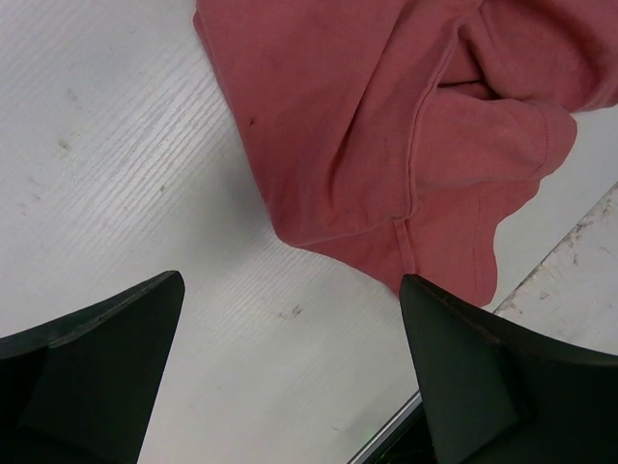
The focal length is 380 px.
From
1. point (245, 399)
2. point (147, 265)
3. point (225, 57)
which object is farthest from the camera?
point (245, 399)

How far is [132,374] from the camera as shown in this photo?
0.108m

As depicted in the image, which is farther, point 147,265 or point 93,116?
point 147,265

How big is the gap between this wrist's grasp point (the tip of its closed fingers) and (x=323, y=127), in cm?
10.5

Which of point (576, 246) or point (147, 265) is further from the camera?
point (576, 246)

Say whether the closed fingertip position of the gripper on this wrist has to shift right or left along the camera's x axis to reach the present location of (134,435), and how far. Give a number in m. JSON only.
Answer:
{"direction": "left", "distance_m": 0.045}

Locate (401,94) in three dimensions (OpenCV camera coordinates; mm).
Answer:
(52, -78, 205)

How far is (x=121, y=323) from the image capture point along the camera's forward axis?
0.332 ft

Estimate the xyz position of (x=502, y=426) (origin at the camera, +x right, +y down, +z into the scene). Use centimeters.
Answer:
(4.0, 3.9, 7.6)

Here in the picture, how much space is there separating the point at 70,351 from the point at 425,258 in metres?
0.239

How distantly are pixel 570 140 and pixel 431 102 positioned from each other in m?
0.101

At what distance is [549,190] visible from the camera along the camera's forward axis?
1.008 ft

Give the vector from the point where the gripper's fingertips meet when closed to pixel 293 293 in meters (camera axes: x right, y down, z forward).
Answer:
(-0.004, 0.025, 0.134)

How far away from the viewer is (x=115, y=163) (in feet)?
0.779

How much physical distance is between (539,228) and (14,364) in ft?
1.156

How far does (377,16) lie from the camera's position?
8.09 inches

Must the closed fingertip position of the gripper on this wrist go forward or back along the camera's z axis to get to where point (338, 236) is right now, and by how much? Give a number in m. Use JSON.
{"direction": "forward", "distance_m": 0.083}

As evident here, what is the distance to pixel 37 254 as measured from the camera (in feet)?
0.791

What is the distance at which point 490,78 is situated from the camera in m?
0.238

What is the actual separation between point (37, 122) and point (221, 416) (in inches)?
9.50

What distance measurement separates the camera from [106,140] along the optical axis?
0.766ft

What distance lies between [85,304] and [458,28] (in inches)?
11.51

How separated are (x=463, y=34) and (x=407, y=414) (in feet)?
0.990

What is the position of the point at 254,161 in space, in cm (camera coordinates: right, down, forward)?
(-3.1, -4.6, 23.0)

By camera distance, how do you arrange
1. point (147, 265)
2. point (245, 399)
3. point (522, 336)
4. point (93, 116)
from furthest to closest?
point (245, 399)
point (147, 265)
point (93, 116)
point (522, 336)

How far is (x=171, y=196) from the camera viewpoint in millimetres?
249

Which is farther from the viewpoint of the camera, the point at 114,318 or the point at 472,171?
the point at 472,171
